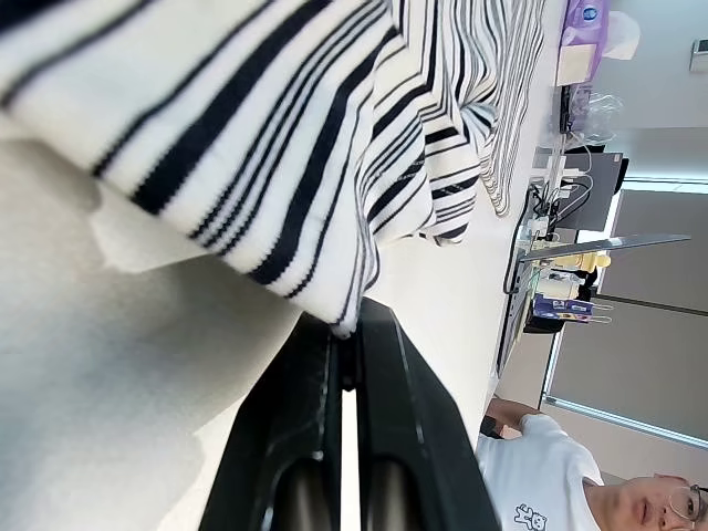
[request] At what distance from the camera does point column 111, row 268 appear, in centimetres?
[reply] 6.4
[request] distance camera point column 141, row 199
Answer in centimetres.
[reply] 5.3
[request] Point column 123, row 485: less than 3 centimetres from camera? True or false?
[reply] false
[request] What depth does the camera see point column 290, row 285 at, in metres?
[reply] 0.065
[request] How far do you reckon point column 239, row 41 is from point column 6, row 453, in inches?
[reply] 3.3
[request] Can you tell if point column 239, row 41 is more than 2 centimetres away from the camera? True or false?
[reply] true
